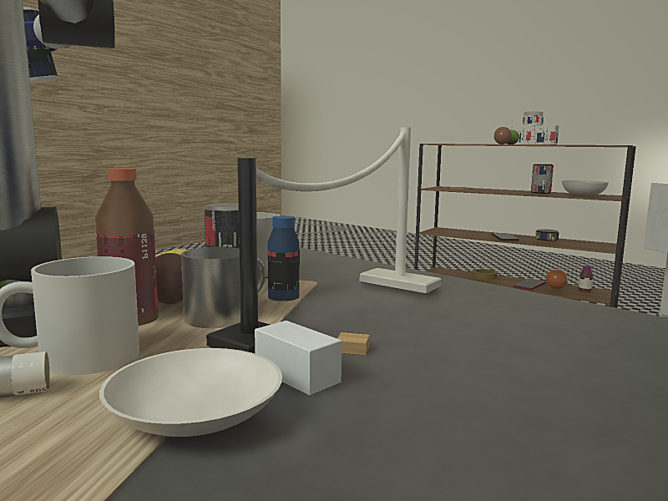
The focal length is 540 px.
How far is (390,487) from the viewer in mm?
337

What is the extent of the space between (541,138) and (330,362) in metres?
1.764

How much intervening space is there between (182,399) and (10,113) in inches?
13.32

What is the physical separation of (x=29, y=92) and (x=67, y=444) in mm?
371

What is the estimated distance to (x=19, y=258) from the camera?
1.814ft

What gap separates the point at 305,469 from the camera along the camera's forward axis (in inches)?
13.92

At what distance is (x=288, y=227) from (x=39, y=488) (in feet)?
1.462

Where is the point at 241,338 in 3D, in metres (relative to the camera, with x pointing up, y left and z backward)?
(-0.088, 0.093, -0.543)

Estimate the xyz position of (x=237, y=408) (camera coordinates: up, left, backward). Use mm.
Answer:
(-123, 75, -421)

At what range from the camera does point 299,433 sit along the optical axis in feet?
1.305

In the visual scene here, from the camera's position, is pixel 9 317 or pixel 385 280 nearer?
pixel 9 317

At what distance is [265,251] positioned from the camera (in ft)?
2.784

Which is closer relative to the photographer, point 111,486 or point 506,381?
point 111,486

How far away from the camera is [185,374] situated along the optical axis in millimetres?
465

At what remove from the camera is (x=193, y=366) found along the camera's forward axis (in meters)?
0.471

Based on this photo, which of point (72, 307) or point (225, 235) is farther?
point (225, 235)

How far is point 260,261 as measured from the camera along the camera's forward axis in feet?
2.252
